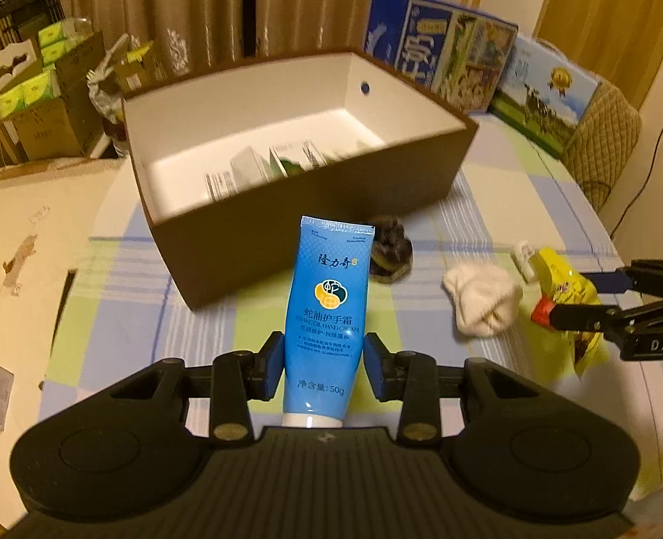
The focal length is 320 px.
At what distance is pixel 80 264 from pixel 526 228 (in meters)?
0.570

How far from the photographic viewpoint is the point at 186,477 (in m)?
0.044

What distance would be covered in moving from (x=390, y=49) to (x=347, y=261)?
16.04 inches

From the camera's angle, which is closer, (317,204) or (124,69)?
(317,204)

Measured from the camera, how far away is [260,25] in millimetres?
1120

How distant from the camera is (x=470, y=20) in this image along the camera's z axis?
0.372 m

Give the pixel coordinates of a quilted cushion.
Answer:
(601, 133)

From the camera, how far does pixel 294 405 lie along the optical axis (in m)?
0.140

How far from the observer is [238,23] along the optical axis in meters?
1.080

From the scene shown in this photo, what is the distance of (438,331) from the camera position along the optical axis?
11.51 inches

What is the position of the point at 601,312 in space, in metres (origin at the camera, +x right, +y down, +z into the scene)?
(0.173, 0.029, 0.151)

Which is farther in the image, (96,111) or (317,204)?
(96,111)

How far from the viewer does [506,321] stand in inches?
10.68

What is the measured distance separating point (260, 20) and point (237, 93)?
3.783 feet

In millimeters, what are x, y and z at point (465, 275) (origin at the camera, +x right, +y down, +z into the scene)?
(133, 6, 300)

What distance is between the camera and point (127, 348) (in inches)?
9.52

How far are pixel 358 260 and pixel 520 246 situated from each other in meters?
0.275
